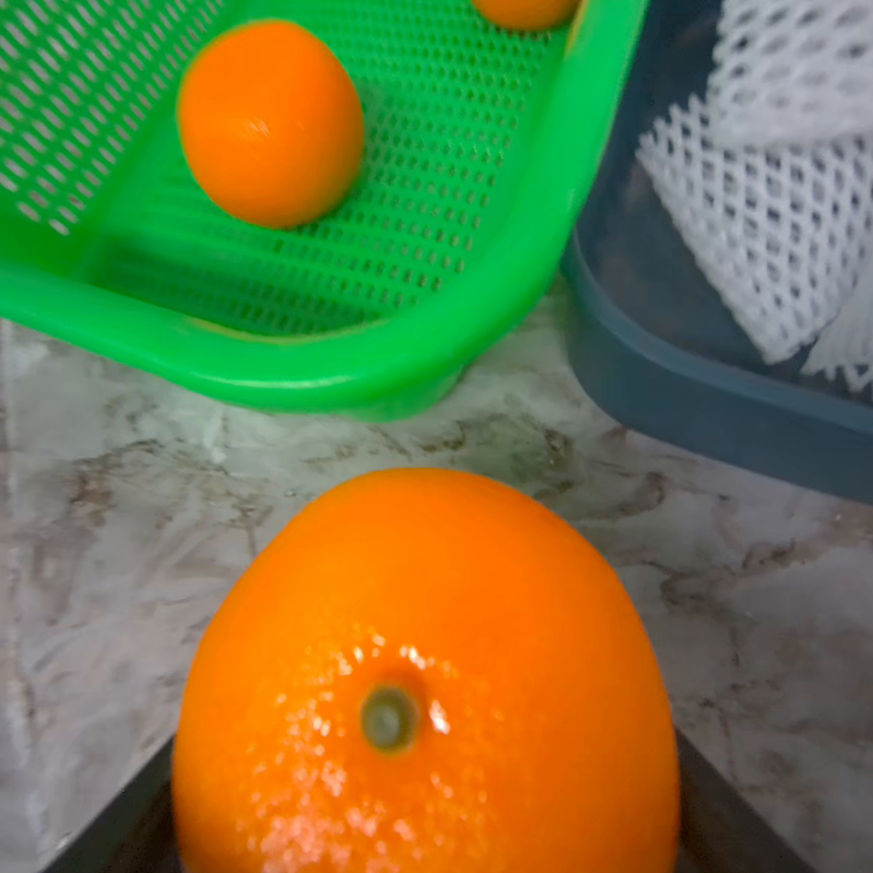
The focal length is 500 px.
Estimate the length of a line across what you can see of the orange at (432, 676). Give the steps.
Real size: about 6.4 cm
Edges: (189, 676), (659, 676)
Size in the image = 659 - 189 = 470 px
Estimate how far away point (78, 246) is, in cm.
23.7
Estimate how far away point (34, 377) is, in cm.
23.1
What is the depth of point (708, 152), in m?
0.170
